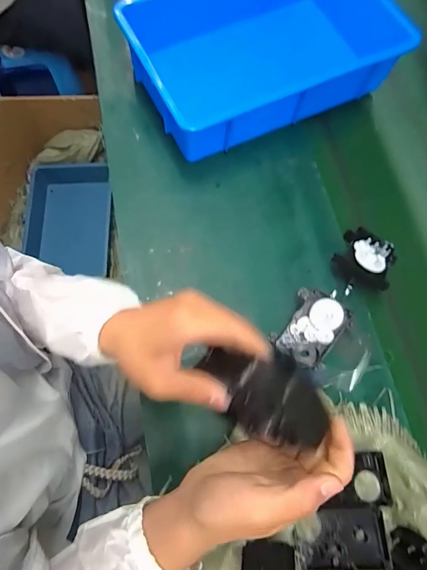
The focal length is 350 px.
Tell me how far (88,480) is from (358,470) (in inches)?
14.21

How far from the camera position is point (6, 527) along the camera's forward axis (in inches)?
10.85

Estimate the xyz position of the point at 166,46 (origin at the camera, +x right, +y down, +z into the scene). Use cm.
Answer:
(-8.9, -43.6, 65.3)

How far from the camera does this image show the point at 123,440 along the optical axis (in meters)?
0.525

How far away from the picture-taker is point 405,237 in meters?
0.722

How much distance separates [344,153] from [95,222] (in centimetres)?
83.1

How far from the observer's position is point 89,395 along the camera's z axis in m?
0.515

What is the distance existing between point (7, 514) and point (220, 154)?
547 mm

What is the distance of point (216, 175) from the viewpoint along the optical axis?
563 millimetres

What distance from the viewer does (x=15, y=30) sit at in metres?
0.942

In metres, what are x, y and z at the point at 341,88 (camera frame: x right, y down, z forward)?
(0.204, -0.315, 0.599)

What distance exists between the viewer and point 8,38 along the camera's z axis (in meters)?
0.964

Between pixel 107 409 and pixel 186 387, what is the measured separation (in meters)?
0.302

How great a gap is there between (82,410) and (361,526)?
1.298ft

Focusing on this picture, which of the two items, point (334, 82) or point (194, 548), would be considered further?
point (334, 82)

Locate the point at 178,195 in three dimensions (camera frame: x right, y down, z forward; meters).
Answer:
(-0.061, -0.147, 0.580)

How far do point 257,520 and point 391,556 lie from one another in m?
0.288

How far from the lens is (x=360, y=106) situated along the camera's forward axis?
644mm

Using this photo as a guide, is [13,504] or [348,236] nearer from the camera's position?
[13,504]

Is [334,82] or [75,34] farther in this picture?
[75,34]

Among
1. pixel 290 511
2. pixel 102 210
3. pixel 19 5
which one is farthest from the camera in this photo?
pixel 102 210

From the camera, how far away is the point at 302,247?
535 mm

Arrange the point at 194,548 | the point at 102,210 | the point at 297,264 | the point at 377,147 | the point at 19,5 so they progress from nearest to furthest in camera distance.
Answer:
1. the point at 194,548
2. the point at 297,264
3. the point at 377,147
4. the point at 19,5
5. the point at 102,210
